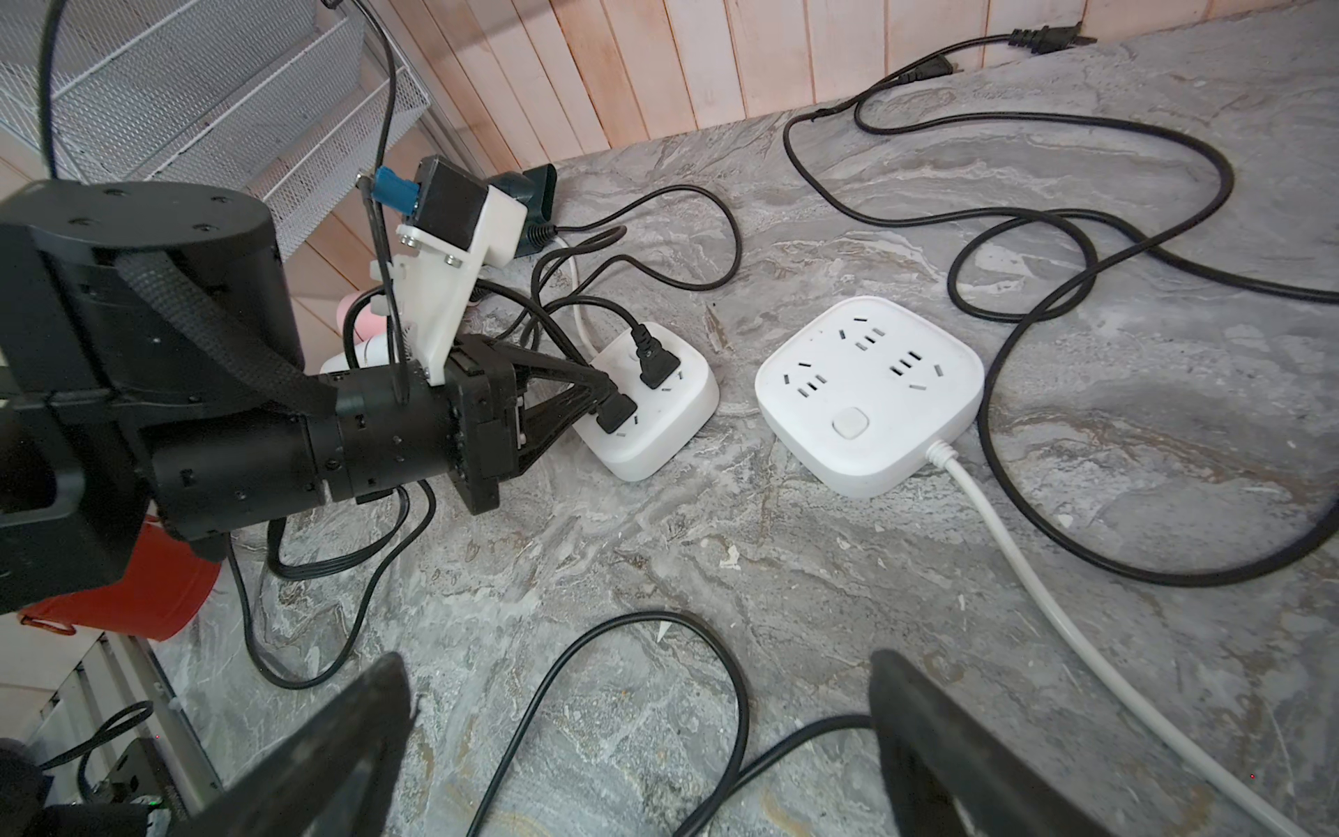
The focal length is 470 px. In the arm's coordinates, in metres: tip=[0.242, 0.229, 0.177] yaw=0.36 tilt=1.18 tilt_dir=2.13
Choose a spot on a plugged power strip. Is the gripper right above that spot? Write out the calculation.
Plugged power strip: pixel (676, 408)
Going straight down, the gripper lands at: (801, 755)
Gap right in the picture ≈ -0.040 m
Gap up in the picture ≈ 0.177 m
Picture right, in the arm's axes = (cos(yaw), sin(yaw)) = (cos(0.36), sin(0.36)) = (0.936, 0.352)
Picture up, in the arm's axes = (-sin(yaw), cos(yaw)) = (-0.352, 0.936)
Move = gap right × picture right + gap up × picture up = -0.040 × (0.936, 0.352) + 0.177 × (-0.352, 0.936) = (-0.100, 0.152) m
Goal = tip + move = (0.242, 0.229) + (-0.100, 0.152) = (0.142, 0.381) m
Length of the move = √((-0.100)² + 0.152²) = 0.182 m
Lined up (within 0.02 m)? 0.182 ≥ 0.02, so no
